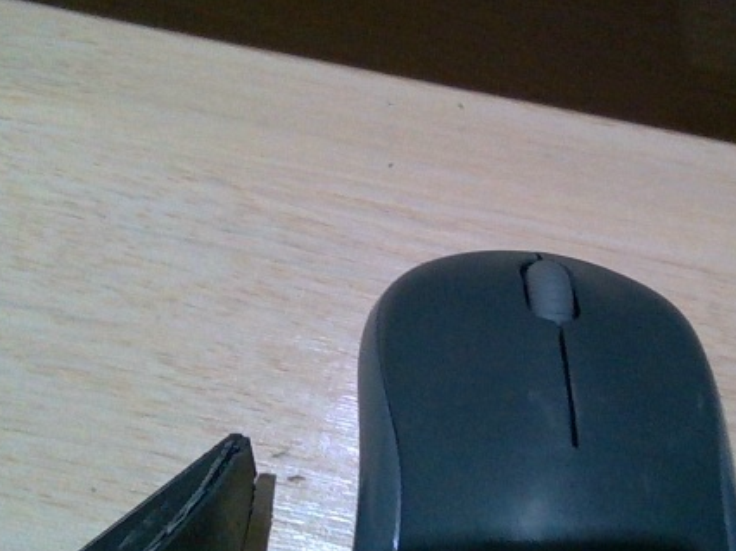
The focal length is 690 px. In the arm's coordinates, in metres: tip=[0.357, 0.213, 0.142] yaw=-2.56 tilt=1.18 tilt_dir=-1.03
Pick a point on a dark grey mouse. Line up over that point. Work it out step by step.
Dark grey mouse: at (550, 474)
Going straight down, the gripper lands at: (526, 463)
Error right in the image ≈ 0.000 m
Error up in the image ≈ -0.007 m
Image right, in the arm's axes = (cos(yaw), sin(yaw)) = (cos(-2.56), sin(-2.56)) = (-0.836, -0.549)
Image up, in the arm's axes = (-sin(yaw), cos(yaw)) = (0.549, -0.836)
Move = error right × image right + error up × image up = 0.000 × (-0.836, -0.549) + (-0.007) × (0.549, -0.836) = (-0.004, 0.006) m
Goal = tip + move = (0.357, 0.213) + (-0.004, 0.006) = (0.353, 0.219) m
Length of the move = √((-0.004)² + 0.006²) = 0.007 m
Lined up before the move (within 0.02 m)? 0.007 < 0.02, so yes
